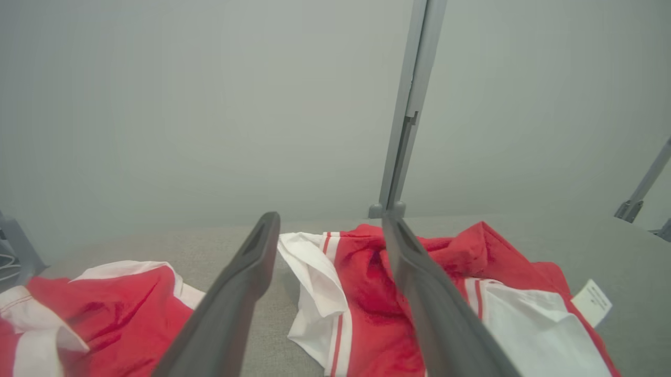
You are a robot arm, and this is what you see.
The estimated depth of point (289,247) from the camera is 0.254 m.
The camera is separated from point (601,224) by 0.492 m.
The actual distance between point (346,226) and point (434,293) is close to 0.356 m.
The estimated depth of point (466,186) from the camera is 0.759 m.
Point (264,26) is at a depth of 0.482 m.
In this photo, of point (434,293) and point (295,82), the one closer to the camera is point (434,293).
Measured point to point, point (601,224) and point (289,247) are 0.631 m apart.
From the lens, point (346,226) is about 0.422 m away.
